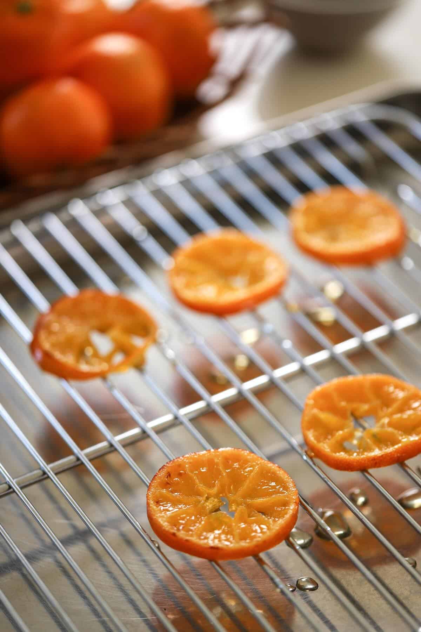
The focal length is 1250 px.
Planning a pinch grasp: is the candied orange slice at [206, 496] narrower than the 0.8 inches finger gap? Nope.
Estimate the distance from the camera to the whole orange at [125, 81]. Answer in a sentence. In this image, the depth of the whole orange at [125, 81] is roughly 22.9 inches.
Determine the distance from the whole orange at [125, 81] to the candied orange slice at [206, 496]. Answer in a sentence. From the whole orange at [125, 81] to the candied orange slice at [206, 496] it is 9.5 inches.
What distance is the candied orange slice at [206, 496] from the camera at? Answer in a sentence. Along the camera's viewing axis, the candied orange slice at [206, 496] is 16.4 inches out.
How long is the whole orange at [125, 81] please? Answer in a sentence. Lengthwise, the whole orange at [125, 81] comes in at around 2.0 inches.
